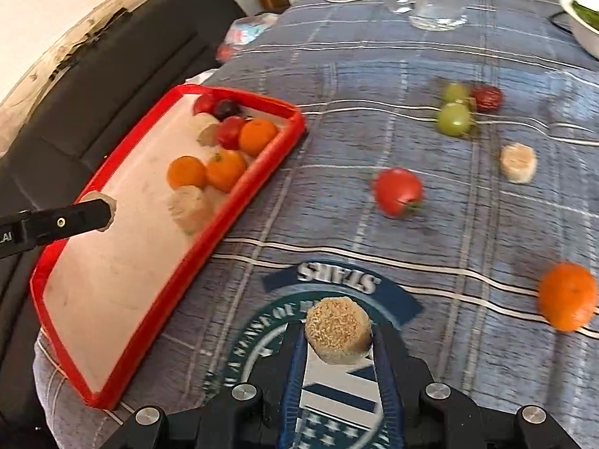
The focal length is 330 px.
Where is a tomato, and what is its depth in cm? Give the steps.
Pixel: (398, 193)
Endpoints: (376, 203), (417, 177)
Apparent size = √((417 − 376)² + (203 − 177)²) = 49 px
Physical size ≈ 3.1 cm
Depth = focal length × physical size / apparent size = 330 × 3.1 / 49 = 20.9 cm
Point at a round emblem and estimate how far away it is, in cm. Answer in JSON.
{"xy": [329, 411], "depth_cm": 16.3}
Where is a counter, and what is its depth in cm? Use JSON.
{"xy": [592, 201], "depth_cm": 17.4}
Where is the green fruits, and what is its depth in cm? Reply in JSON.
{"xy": [454, 118], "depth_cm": 22.2}
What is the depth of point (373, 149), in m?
0.245
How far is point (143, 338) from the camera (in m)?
0.193
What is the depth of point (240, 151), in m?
0.274
